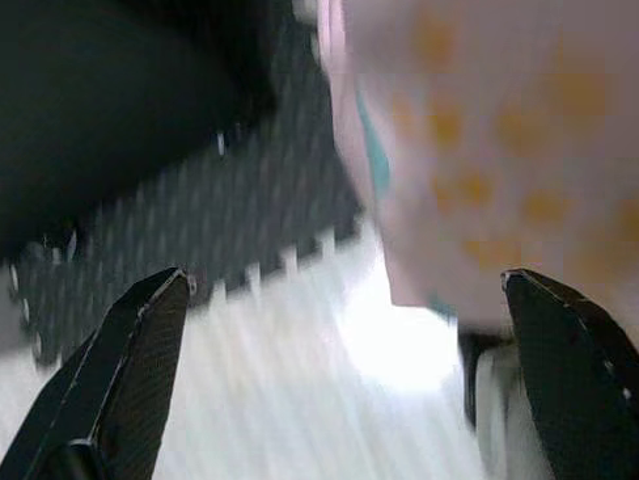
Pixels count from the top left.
**Question:** Would you say the surface at column 618, row 405 lies more than 3.2 cm from where the camera is? Yes or no?
**Answer:** Yes.

**Question:** With the surface at column 309, row 121 as zero, what's the depth of the surface at column 36, row 345? Reply in plain English.
**Answer:** 10.7 cm behind.

**Question:** Find the distance between the surface at column 309, row 209 and the surface at column 267, row 446. Reply in plain English.
**Answer:** The distance is about 29.0 cm.

**Question:** Range to the surface at column 309, row 209? Reply in plain English.
**Answer:** The surface at column 309, row 209 sits about 63.6 cm away.

**Question:** Say whether the surface at column 273, row 261 is located less than 200 cm from the camera that shot this. Yes or no?
**Answer:** Yes.

**Question:** distance camera the surface at column 267, row 446
Reply in plain English.
**Answer:** The camera is 65.2 cm from the surface at column 267, row 446.

**Question:** For this image, determine the depth of the surface at column 360, row 346. Reply in plain English.
**Answer:** Roughly 62.8 cm.

